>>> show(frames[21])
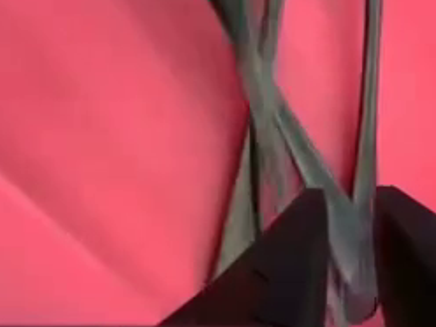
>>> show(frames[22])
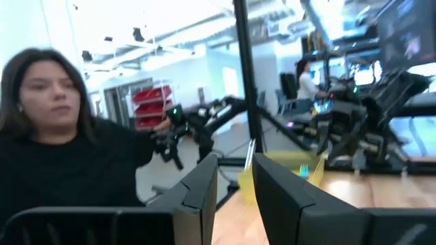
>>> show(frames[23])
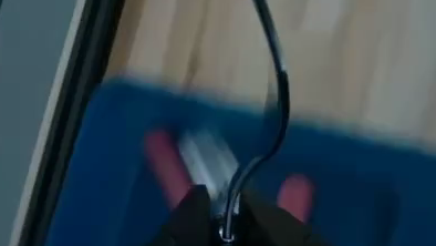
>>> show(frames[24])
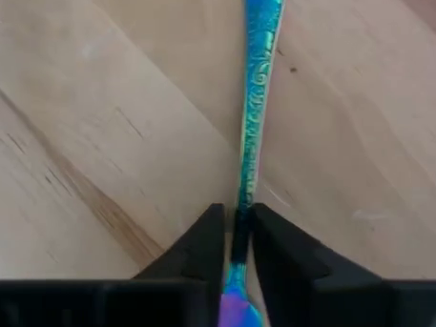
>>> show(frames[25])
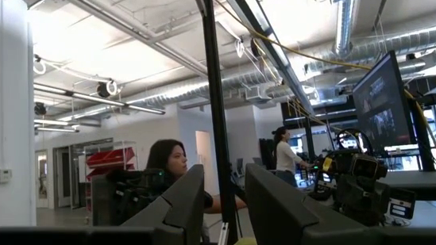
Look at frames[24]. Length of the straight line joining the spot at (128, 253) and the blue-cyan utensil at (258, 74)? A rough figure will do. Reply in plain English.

The distance of the spot at (128, 253) from the blue-cyan utensil at (258, 74) is about 7 centimeters.

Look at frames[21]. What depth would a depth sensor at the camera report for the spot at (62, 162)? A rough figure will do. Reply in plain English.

The distance between the lens and the spot at (62, 162) is 15 centimeters.

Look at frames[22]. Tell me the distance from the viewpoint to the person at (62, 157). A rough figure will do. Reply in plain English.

The distance between the lens and the person at (62, 157) is 59 centimeters.

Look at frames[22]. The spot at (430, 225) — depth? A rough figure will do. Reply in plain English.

The distance from the camera to the spot at (430, 225) is 4 centimeters.

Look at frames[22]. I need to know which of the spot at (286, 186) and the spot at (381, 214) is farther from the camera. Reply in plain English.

As for the spot at (286, 186) and the spot at (381, 214), the farther away is the spot at (286, 186).

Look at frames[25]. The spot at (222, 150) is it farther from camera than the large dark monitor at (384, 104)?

no

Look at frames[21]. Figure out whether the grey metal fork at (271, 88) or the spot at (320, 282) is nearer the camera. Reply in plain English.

Between the spot at (320, 282) and the grey metal fork at (271, 88), the lens is nearest to the spot at (320, 282).

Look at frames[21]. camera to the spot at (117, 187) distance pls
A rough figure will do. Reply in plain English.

The spot at (117, 187) lies at roughly 16 centimeters from the camera.

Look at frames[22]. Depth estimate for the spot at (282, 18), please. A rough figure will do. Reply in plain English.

The range from the camera to the spot at (282, 18) is 444 centimeters.

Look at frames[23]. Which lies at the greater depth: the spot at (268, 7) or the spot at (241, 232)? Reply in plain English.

From the camera's viewpoint, the farther of the spot at (268, 7) and the spot at (241, 232) is the spot at (268, 7).

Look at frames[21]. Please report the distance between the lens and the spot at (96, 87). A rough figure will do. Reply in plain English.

The depth of the spot at (96, 87) is 15 centimeters.

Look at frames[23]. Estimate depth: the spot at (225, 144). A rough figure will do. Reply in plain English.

The picture puts the spot at (225, 144) at a depth of 23 centimeters.

